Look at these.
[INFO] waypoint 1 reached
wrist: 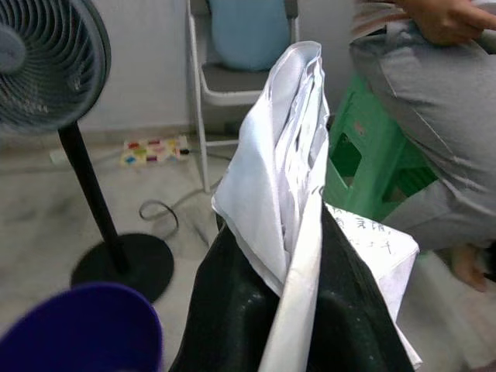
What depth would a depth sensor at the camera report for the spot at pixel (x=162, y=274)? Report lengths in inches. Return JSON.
{"estimate_in": 36}
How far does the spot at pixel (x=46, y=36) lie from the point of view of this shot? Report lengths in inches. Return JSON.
{"estimate_in": 18}
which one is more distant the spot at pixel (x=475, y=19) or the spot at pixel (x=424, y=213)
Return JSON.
{"estimate": "spot at pixel (x=424, y=213)"}
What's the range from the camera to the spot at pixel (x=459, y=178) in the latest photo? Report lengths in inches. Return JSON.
{"estimate_in": 22}
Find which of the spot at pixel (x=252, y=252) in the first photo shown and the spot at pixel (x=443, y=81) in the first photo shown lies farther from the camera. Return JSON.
{"estimate": "spot at pixel (x=443, y=81) in the first photo shown"}
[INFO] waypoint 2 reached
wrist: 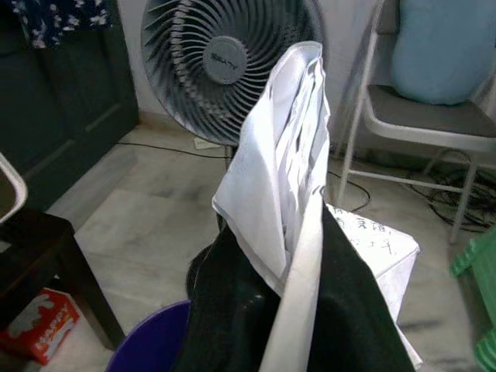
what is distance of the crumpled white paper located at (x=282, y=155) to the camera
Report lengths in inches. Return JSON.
{"estimate_in": 3}
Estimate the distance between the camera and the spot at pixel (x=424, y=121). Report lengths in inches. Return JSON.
{"estimate_in": 36}
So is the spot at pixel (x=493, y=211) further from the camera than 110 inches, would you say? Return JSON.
{"estimate": false}
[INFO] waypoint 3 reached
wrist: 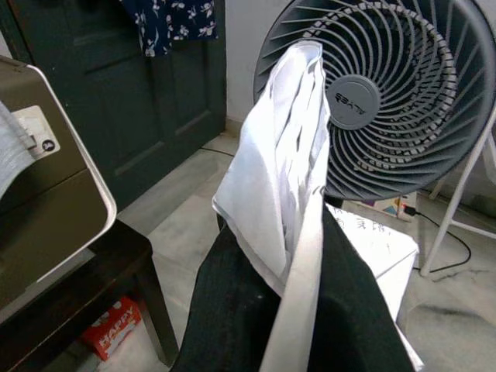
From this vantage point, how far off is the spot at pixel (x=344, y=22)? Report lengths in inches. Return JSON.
{"estimate_in": 13}
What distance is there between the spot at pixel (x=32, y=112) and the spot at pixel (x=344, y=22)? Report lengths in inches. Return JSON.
{"estimate_in": 13}
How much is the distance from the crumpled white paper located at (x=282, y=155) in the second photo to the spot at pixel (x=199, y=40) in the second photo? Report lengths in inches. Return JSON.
{"estimate_in": 16}
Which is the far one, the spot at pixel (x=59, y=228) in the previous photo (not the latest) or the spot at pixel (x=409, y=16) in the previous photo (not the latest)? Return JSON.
{"estimate": "spot at pixel (x=409, y=16) in the previous photo (not the latest)"}
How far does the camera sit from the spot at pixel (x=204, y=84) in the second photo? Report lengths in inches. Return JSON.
{"estimate_in": 18}
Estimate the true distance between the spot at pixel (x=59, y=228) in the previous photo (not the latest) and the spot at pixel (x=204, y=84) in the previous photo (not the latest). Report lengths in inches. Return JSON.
{"estimate_in": 13}
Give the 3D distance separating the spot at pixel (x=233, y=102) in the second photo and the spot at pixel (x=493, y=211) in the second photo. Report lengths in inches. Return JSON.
{"estimate_in": 48}
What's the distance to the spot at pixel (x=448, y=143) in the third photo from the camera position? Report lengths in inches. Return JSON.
{"estimate_in": 13}
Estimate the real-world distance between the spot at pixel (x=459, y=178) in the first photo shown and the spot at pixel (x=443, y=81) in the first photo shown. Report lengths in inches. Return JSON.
{"estimate_in": 7}
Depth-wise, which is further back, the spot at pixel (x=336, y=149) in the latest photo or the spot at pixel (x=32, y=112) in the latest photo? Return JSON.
{"estimate": "spot at pixel (x=336, y=149) in the latest photo"}
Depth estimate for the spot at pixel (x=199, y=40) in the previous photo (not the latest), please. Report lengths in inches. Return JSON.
{"estimate_in": 17}
